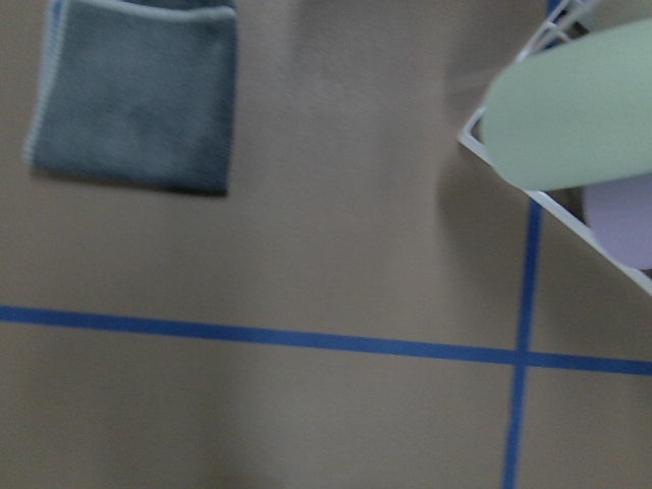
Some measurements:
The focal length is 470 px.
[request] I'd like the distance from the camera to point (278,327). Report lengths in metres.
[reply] 0.315
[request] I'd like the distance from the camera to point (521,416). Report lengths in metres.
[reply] 0.327
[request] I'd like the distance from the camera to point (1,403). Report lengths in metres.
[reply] 0.295
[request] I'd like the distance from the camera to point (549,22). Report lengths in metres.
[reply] 0.344
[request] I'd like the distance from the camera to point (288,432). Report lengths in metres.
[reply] 0.311
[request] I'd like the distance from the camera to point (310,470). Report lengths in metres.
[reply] 0.310
